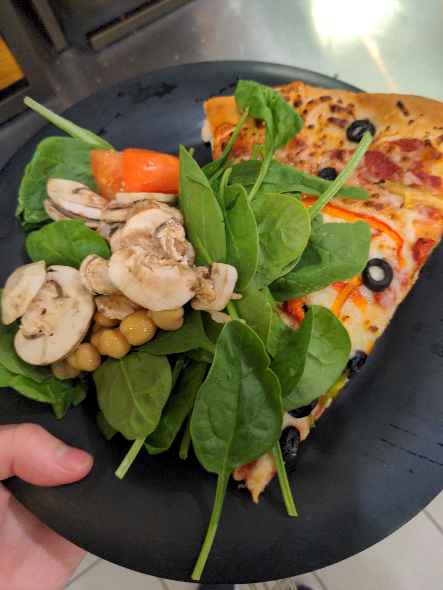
Prompt: how far away is the baby spinach leaf near (235, 413) from the camera in this shot
Response: 144 mm

Prompt: how far away is the chickpea near (137, 328) from the camera in this shot
Response: 169 mm

Prompt: how far away is the sliced white mushroom near (55, 318) from the camera in this shot
Response: 172 mm

Prompt: how far away is the black olive slice near (290, 442) from the camera in this shot
Response: 170 mm

